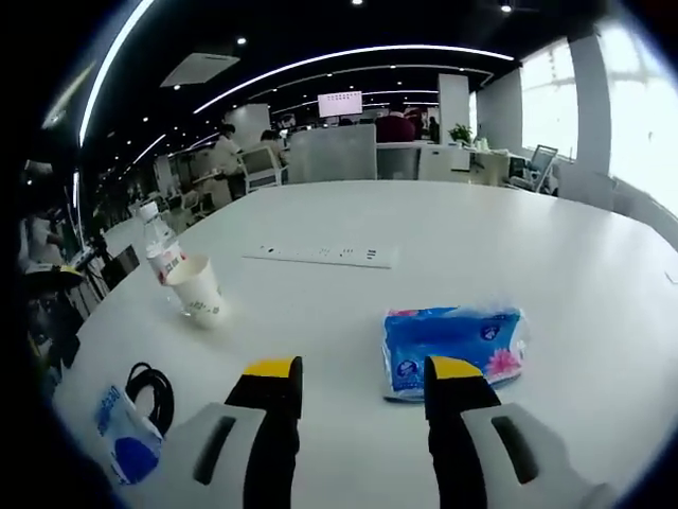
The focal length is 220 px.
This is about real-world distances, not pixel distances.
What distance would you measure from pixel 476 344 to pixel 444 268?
167 millimetres

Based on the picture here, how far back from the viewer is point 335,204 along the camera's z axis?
649mm

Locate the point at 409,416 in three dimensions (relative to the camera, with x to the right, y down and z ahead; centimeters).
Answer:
(4.5, 13.4, 15.4)

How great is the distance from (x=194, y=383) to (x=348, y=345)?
7.60 inches

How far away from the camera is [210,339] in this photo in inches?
9.43

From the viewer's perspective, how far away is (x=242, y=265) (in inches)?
15.62

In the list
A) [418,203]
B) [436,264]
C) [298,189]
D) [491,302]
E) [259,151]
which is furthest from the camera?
[259,151]

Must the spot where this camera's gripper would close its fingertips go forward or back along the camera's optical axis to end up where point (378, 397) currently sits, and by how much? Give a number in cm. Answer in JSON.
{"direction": "forward", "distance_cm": 4.7}

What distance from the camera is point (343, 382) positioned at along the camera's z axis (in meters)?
0.191

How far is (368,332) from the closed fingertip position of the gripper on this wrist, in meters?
0.118

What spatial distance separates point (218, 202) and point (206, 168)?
1.195m

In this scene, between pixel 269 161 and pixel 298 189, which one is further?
pixel 269 161

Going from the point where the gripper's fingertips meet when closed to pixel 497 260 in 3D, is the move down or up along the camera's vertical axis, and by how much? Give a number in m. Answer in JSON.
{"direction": "up", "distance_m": 0.054}

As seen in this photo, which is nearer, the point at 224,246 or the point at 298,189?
the point at 224,246

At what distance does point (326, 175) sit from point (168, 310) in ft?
2.954

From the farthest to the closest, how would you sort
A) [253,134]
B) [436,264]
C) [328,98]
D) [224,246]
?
[253,134], [328,98], [224,246], [436,264]

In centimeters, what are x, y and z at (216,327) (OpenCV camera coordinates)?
(-19.5, 9.5, 26.0)

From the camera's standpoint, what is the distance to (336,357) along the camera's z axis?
0.217 m

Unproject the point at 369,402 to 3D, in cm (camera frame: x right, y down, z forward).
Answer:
(1.2, 12.7, 17.0)

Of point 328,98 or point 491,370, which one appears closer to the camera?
point 491,370

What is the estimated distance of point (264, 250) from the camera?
17.18 inches

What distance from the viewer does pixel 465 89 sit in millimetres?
3288

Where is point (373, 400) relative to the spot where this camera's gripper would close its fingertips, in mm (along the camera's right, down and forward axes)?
(4, 71, 44)

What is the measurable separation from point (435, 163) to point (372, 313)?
2778 millimetres

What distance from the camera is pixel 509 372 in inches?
6.09

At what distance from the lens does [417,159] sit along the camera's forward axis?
44.88 inches

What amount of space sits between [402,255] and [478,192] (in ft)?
1.722
